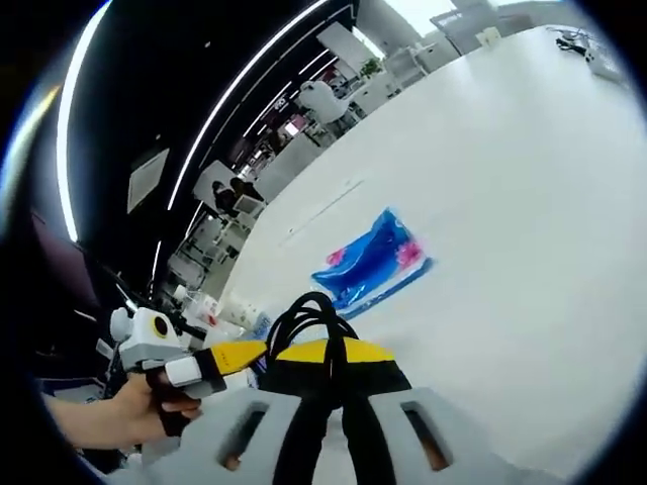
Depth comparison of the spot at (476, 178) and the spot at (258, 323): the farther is the spot at (258, 323).
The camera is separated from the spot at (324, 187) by 59.8 cm.
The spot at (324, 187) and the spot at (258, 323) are 41.6 cm apart.
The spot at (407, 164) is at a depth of 33.6 cm.
